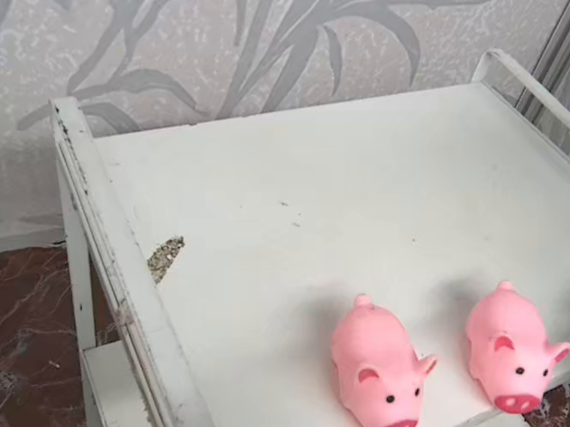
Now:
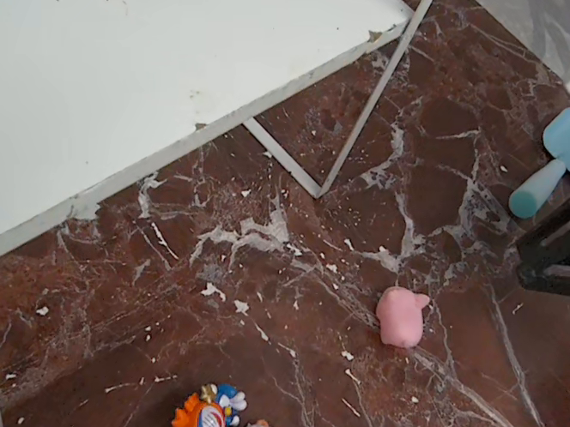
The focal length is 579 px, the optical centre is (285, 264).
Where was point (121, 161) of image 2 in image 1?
out of view
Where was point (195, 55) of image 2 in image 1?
out of view
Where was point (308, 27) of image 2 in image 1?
out of view
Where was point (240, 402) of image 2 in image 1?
out of view
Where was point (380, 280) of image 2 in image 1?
out of view
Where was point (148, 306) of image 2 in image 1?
out of view
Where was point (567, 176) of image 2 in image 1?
out of view
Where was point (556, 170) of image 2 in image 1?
out of view
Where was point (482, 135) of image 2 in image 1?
out of view
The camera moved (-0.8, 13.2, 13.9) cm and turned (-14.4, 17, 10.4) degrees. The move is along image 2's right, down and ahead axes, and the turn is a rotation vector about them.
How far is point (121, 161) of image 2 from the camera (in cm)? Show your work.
Match in image 1: out of view, so can't triangulate
Estimated depth ~ 22.9 cm
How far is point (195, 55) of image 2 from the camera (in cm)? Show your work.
Match in image 1: out of view, so can't triangulate
Estimated depth ~ 27.1 cm
